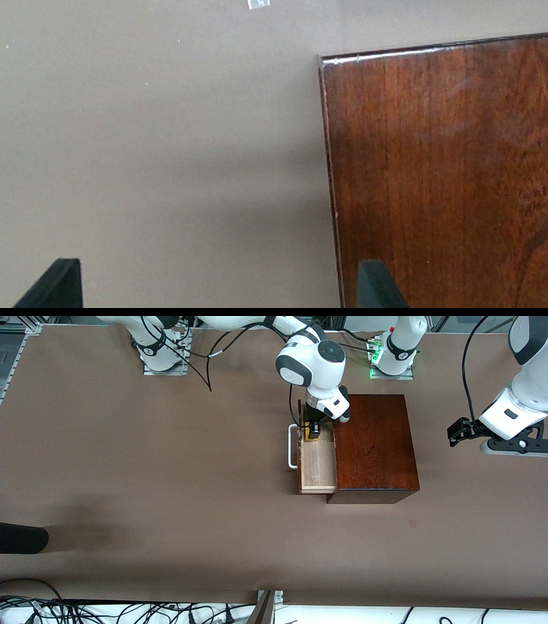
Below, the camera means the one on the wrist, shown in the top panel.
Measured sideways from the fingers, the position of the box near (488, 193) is 17.6 centimeters right.
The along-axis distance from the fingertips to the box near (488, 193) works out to 15.9 centimeters.
